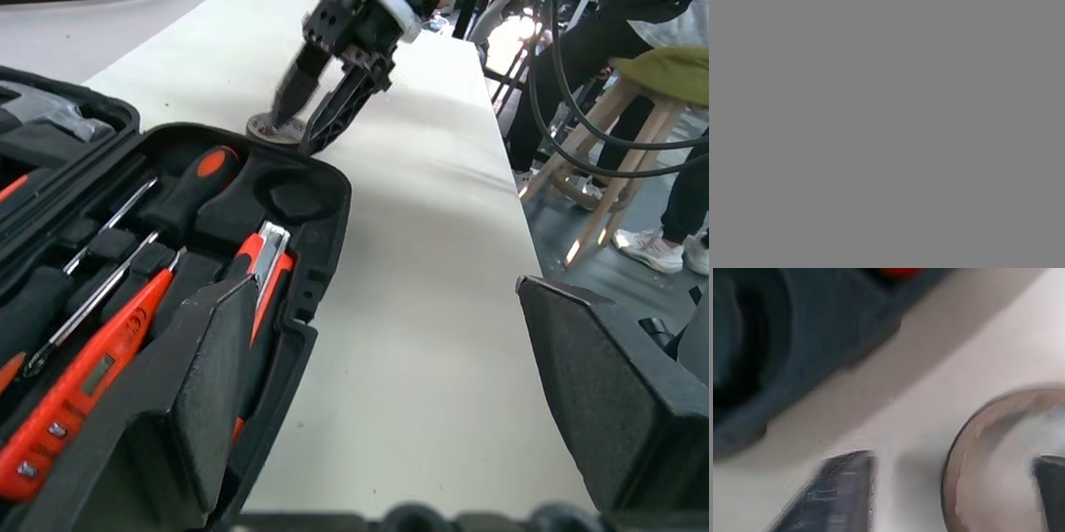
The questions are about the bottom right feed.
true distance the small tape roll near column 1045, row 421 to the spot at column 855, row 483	6.2 cm
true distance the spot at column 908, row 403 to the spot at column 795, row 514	6.1 cm
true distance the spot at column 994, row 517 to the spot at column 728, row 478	7.4 cm
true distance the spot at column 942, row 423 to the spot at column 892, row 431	1.4 cm
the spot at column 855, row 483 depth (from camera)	8.2 cm
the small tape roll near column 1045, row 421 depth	12.0 cm
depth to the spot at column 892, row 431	12.6 cm
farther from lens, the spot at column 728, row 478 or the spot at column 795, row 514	The spot at column 728, row 478
